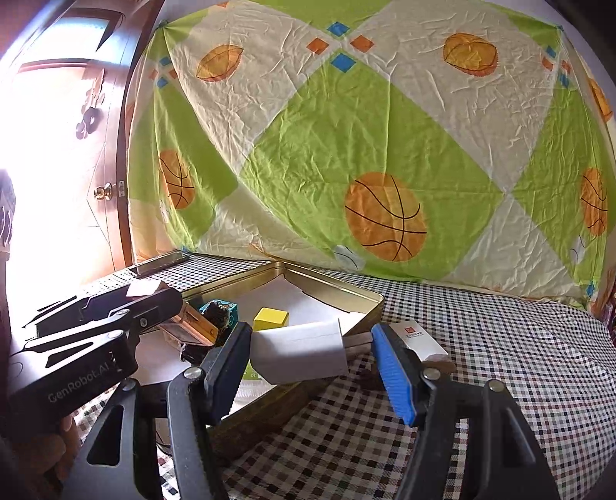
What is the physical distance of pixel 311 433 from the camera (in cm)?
15.6

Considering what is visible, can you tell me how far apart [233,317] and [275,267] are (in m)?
0.141

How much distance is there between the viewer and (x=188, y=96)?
428 millimetres

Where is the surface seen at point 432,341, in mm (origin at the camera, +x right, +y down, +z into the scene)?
(139, 87, 234)

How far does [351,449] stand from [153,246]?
0.755 metres

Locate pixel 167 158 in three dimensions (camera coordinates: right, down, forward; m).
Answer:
(-0.376, -0.279, 0.493)

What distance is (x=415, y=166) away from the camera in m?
0.355

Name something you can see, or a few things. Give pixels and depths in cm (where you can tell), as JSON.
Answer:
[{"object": "white charger", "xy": [300, 352], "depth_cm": 10.4}, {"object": "teal box", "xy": [233, 312]}, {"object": "yellow cube", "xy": [269, 319], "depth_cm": 21.8}, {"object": "checked cloth", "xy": [500, 346], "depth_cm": 23.8}, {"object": "red logo", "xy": [410, 330], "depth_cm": 25.6}]

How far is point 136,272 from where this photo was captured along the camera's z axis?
0.436 m

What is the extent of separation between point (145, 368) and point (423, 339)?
0.308 meters

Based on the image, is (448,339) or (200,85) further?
(200,85)

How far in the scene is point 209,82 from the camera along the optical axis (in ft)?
1.314

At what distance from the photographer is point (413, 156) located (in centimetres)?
35.0

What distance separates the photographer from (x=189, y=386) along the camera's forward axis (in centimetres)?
6.4

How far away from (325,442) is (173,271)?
470 mm

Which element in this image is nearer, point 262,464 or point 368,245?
point 262,464

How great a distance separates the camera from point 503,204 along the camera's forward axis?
317 mm

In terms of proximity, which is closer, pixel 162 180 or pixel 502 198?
pixel 502 198
